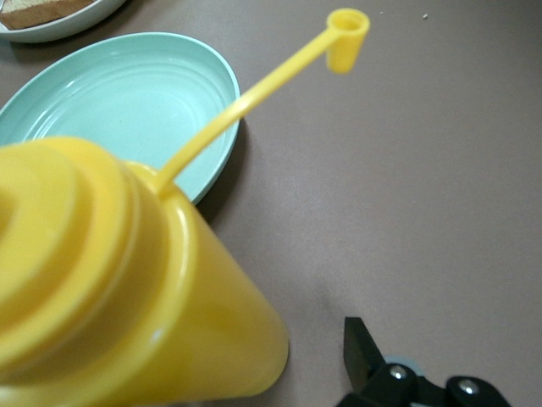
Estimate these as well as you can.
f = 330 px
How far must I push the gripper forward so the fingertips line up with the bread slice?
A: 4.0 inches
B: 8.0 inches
B

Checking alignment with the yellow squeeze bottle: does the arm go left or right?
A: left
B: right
A

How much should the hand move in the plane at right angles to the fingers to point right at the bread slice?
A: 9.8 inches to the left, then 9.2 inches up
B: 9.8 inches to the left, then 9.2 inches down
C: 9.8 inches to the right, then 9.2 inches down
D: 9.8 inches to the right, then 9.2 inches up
A

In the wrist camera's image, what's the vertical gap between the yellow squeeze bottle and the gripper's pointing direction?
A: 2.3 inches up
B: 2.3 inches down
A

